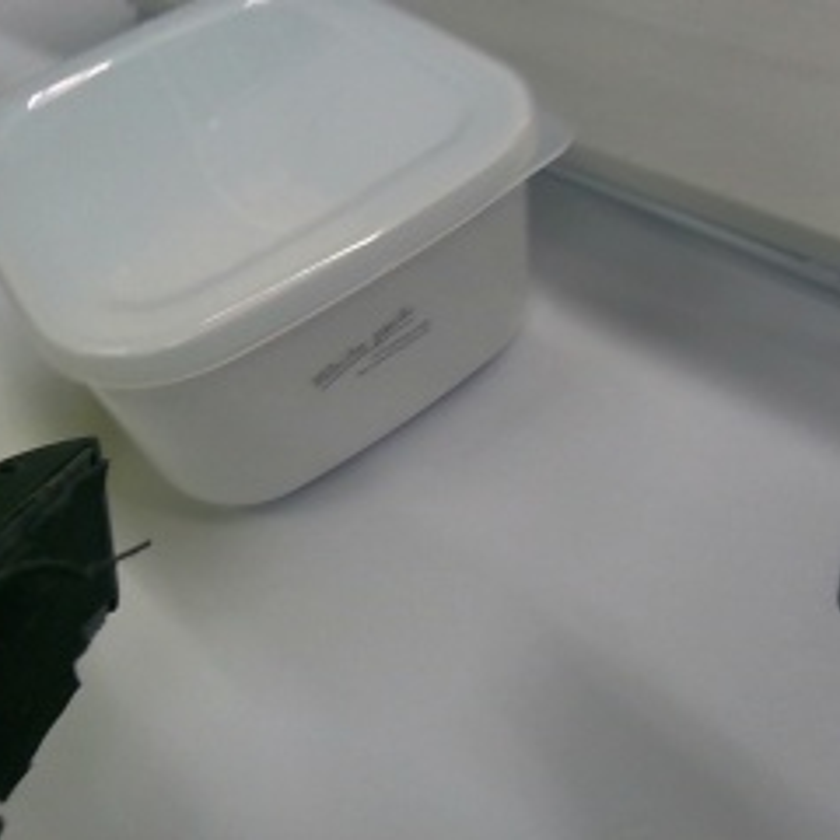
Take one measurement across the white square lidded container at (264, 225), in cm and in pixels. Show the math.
Physical size ≈ 10.9 cm
Opposite edges: (45, 353), (524, 84)
Size in the image = sqrt((524 - 45)^2 + (353 - 84)^2) = 549 px
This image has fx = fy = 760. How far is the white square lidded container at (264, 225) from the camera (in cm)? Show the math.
Depth = focal length * physical size / size in the image = 760 * 10.9 / 549 = 15.1 cm
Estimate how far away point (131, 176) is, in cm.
16.6
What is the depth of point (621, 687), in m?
0.148
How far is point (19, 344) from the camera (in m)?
0.238
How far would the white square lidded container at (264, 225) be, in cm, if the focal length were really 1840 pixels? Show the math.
Depth = focal length * physical size / size in the image = 1840 * 10.9 / 549 = 36.5 cm
